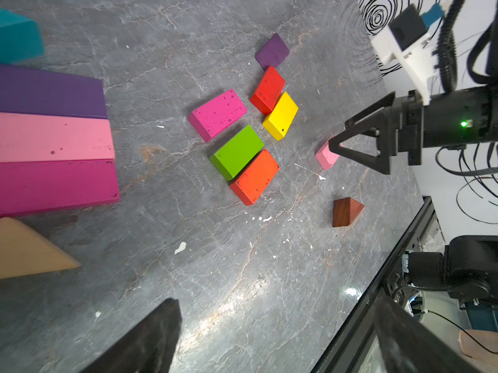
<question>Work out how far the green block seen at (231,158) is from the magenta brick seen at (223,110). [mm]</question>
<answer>Close to 49 mm.</answer>
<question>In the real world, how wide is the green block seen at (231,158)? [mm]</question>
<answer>Best guess: 29 mm.</answer>
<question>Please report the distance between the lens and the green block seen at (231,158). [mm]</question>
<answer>The camera is 215 mm from the green block seen at (231,158).</answer>
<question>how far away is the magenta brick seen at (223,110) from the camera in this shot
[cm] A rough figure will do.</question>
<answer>About 22 cm from the camera.</answer>
